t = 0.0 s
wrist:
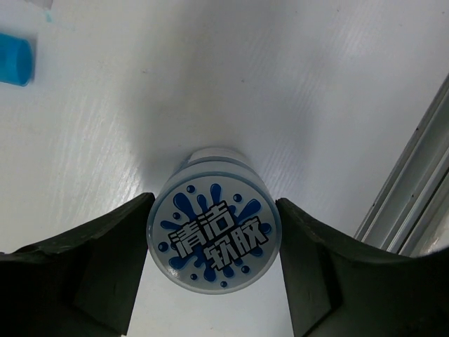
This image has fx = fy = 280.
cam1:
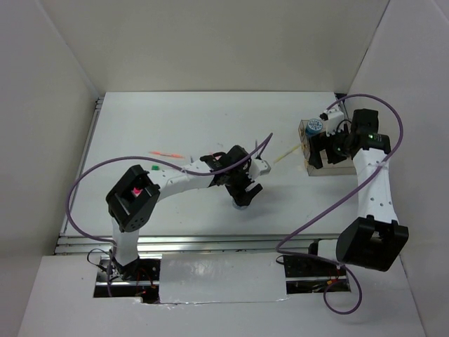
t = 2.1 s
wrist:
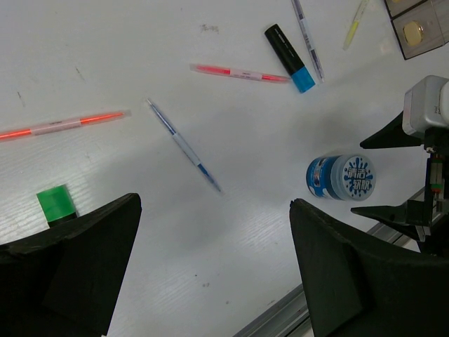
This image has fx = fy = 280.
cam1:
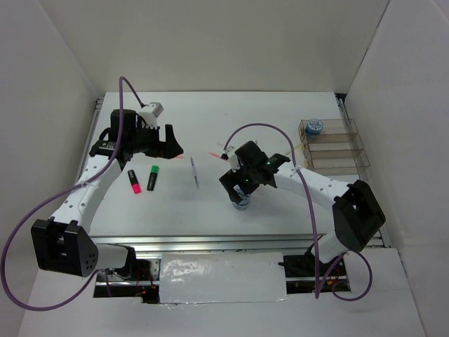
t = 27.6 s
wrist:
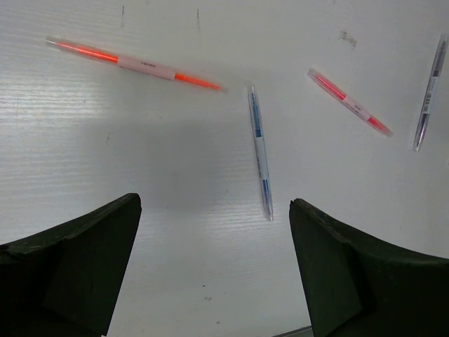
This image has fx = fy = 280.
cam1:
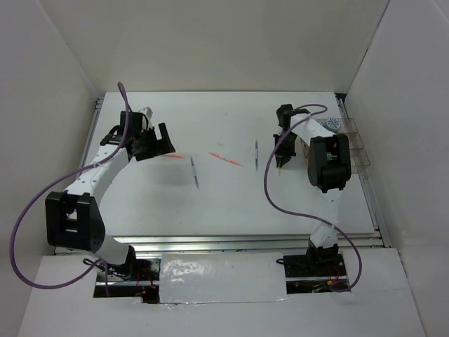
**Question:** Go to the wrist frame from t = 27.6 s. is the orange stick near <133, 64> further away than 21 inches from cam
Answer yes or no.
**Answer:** No

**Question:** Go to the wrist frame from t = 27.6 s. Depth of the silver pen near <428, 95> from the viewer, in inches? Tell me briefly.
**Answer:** That's 14.6 inches.

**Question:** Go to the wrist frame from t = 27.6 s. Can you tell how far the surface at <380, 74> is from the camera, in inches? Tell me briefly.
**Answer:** It's about 13.1 inches away.

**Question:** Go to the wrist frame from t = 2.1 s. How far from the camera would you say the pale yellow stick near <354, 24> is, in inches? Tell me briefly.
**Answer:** It's 18.2 inches away.

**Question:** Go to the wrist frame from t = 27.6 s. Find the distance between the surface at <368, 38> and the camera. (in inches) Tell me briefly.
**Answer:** It's 12.4 inches away.

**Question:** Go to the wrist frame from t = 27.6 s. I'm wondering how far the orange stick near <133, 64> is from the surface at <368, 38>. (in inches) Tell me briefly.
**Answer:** The distance is about 10.4 inches.

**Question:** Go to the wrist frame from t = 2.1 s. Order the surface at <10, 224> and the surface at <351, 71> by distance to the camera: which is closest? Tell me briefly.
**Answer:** That would be the surface at <10, 224>.

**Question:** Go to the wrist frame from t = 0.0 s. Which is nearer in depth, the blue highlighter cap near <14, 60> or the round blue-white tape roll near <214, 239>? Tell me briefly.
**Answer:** It's the round blue-white tape roll.

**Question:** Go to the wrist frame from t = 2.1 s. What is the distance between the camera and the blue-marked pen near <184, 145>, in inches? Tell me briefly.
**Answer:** The blue-marked pen near <184, 145> sits about 13.6 inches away.

